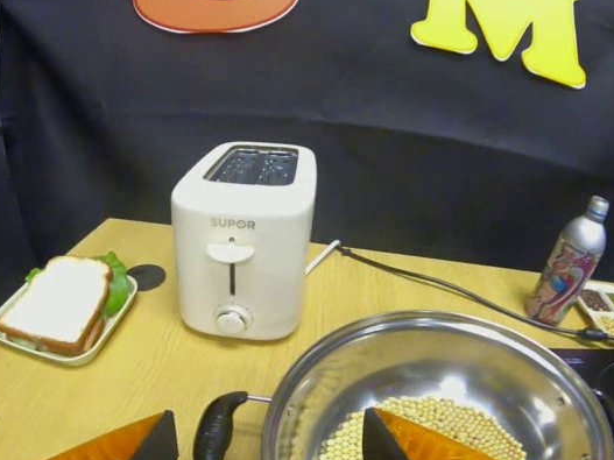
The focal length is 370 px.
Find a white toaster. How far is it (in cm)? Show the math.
Pixel: (242, 240)
Edges: (172, 232), (308, 247)
Span in pixels = √((308 − 172)² + (247 − 232)²) = 137 px
Actual span ≈ 11.2 cm
Depth = focal length × actual span / span in pixels = 370 × 11.2 / 137 = 30.2 cm
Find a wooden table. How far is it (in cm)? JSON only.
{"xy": [27, 409], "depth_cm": 24.8}
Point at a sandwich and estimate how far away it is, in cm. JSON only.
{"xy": [58, 306], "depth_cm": 31.7}
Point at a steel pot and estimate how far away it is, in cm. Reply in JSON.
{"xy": [470, 368], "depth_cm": 29.6}
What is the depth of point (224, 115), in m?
0.54
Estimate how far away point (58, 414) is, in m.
0.25
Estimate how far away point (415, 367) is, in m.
0.30
